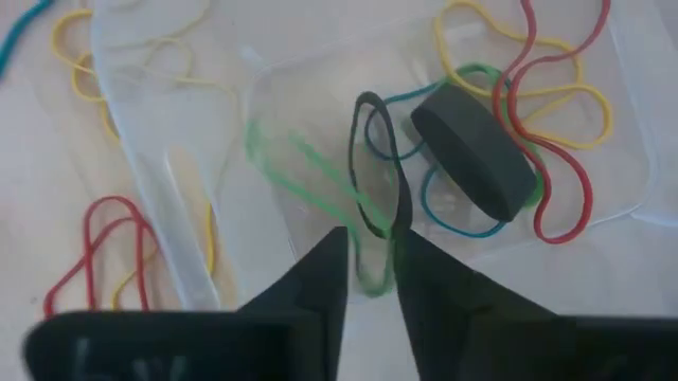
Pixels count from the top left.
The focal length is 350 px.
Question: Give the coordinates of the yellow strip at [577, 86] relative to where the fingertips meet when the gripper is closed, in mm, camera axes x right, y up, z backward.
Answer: [97, 65, -43]

